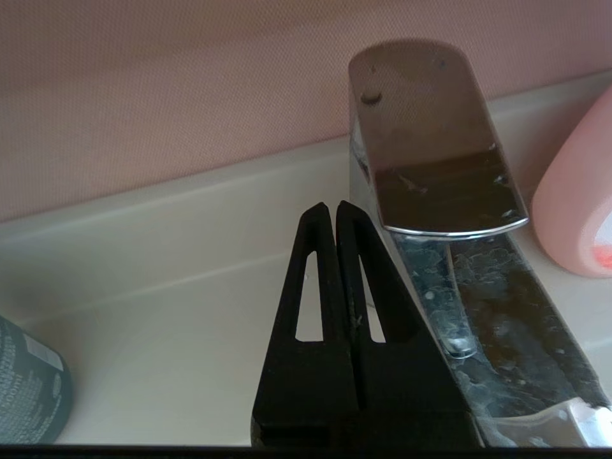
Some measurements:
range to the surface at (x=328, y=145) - 0.245 meters
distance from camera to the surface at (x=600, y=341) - 0.243 meters
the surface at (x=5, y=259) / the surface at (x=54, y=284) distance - 0.033 meters
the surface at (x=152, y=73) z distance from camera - 0.189 meters
